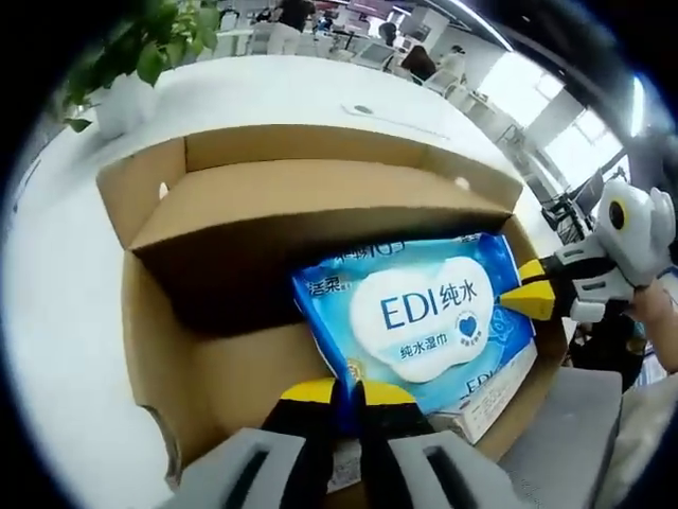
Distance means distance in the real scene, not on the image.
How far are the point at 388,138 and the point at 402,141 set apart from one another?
0.022 meters

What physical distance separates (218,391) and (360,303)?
4.45 inches

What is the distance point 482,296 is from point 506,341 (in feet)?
0.137

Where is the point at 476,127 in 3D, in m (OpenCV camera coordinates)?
(0.539, -0.634, 0.679)

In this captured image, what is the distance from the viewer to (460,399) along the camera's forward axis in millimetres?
115

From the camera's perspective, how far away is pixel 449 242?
148 millimetres

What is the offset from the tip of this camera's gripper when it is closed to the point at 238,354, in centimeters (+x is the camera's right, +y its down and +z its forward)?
(-7.4, 0.3, 0.9)

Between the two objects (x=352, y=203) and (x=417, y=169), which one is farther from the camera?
(x=417, y=169)

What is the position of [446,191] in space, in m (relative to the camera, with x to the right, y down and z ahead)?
(0.085, -0.074, 0.172)

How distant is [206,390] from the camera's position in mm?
108

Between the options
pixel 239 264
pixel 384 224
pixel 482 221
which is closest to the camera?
pixel 239 264

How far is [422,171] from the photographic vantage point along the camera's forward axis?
25.9 cm

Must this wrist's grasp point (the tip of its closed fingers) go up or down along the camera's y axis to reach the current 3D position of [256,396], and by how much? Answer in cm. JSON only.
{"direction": "down", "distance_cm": 2.9}

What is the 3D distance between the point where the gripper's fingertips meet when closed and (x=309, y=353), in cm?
3.7

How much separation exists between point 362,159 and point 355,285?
184 mm

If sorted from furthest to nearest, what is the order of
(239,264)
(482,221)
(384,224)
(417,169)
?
(417,169) → (482,221) → (384,224) → (239,264)

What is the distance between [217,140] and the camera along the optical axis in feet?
0.510

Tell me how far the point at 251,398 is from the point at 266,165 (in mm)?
186

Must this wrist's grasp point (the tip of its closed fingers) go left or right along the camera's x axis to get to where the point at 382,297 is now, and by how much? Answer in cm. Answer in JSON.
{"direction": "right", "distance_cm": 2.1}

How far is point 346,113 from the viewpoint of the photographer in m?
0.328

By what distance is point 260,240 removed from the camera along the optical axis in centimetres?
9.5

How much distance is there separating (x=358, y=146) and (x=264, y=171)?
0.124m

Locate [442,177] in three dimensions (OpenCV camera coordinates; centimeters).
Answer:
(11.5, -12.3, 24.1)

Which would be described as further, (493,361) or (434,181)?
(434,181)

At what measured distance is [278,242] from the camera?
0.101m

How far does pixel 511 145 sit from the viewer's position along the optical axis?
2.815 m

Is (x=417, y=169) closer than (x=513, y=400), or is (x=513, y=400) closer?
(x=513, y=400)
